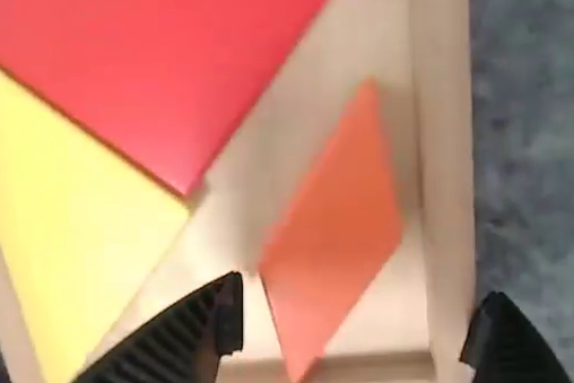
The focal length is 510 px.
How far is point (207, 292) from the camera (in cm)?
11.5
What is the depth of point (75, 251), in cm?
12.9
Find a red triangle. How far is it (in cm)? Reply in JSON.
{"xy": [166, 61], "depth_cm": 11.3}
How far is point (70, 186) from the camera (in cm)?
12.4
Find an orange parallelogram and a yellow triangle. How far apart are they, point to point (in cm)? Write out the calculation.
Orange parallelogram: pixel (333, 235), depth: about 12.1 cm
Yellow triangle: pixel (52, 196), depth: about 12.5 cm
Difference across the image: about 6.9 cm
Depth difference = 12.5 - 12.1 = 0.4 cm
Distance = sqrt(difference across the image^2 + depth difference^2) = sqrt(6.9^2 + 0.4^2) = 6.9 cm
